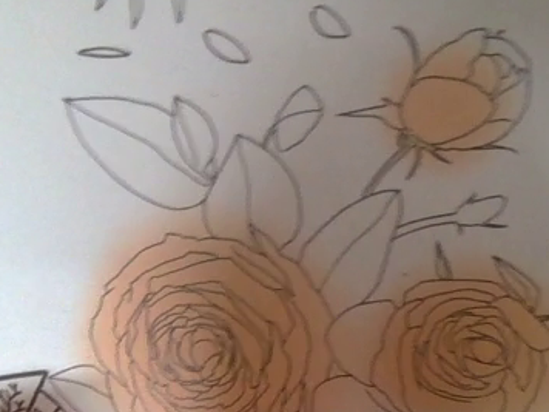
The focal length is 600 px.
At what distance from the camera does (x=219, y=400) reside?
0.100 m

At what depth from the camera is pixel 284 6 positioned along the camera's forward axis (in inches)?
3.54

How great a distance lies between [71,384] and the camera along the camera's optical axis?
105 mm

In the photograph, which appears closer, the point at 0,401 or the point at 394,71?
the point at 394,71

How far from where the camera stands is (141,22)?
0.311 feet

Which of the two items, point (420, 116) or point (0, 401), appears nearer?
point (420, 116)

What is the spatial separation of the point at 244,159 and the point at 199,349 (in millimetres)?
32

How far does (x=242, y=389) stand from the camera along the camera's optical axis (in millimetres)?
99

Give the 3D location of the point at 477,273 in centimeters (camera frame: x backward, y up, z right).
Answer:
(-8.8, -1.0, 3.1)

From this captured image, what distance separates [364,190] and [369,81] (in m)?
0.016

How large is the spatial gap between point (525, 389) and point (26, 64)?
0.092 m

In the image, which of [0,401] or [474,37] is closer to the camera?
[474,37]

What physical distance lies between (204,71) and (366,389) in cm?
5.5

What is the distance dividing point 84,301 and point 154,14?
0.047 meters

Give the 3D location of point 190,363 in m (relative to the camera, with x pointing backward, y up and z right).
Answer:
(-0.100, -0.026, -0.014)

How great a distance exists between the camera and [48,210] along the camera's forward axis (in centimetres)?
10.2

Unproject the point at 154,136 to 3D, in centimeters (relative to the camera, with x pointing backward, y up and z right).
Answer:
(-9.7, 1.0, -1.8)

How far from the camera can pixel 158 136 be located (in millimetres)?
96

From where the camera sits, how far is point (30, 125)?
0.101m

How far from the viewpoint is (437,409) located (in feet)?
0.302
